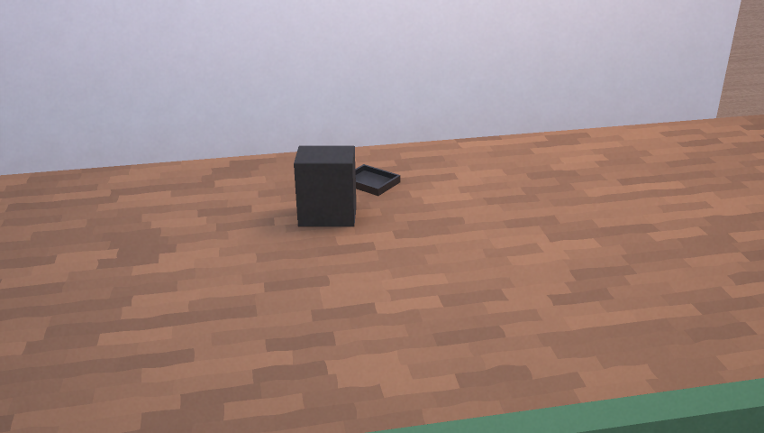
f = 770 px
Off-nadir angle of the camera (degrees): 61
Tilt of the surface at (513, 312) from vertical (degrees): 90
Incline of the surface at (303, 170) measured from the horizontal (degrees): 90
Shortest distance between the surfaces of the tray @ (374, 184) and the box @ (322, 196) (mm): 48
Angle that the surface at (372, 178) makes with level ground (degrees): 1
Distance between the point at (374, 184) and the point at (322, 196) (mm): 151
